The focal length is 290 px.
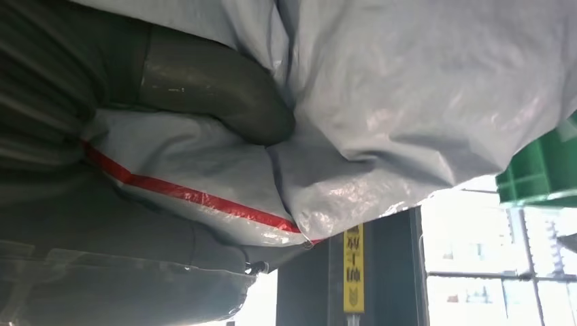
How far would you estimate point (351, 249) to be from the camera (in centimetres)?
30.1

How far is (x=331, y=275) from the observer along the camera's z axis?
29.1cm

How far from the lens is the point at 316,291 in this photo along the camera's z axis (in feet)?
0.935

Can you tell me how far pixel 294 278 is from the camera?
0.286 m

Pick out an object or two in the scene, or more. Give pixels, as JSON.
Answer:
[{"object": "grey package", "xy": [407, 101]}]

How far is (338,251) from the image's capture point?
0.979 feet

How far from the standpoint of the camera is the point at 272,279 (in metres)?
0.286
